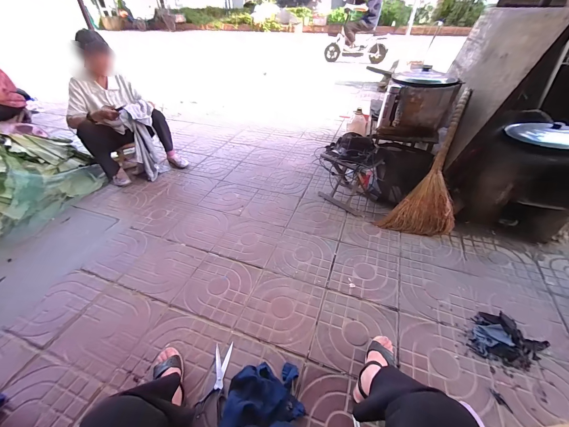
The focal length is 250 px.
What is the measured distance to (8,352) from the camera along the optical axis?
2.893ft

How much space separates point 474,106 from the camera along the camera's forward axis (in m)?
1.31

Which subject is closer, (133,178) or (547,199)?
(547,199)

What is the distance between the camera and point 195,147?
7.025ft

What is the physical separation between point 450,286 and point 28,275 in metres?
1.99

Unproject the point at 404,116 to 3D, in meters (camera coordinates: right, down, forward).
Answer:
(0.667, -0.540, 1.362)

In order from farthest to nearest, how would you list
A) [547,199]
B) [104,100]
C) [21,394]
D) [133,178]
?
[133,178]
[104,100]
[547,199]
[21,394]

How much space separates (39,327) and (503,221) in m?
2.23

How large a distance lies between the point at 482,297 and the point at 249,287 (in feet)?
3.38

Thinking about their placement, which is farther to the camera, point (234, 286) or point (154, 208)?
point (154, 208)

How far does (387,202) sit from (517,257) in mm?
679

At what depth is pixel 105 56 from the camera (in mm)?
1465

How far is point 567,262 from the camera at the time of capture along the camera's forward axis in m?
1.23

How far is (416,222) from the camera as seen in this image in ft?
4.50

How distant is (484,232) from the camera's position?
4.503ft

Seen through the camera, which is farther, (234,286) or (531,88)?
(531,88)

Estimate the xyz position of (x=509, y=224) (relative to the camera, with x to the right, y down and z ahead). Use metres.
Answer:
(1.229, 0.059, 1.346)

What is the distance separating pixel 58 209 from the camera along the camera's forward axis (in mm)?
1451

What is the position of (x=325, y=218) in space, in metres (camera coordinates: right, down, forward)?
(0.246, 0.032, 1.465)

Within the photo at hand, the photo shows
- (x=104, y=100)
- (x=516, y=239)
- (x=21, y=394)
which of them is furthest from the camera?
(x=104, y=100)

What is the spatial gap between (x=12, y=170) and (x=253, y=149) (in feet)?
4.91

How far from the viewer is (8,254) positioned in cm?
121.7

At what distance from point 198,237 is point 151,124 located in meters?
0.84
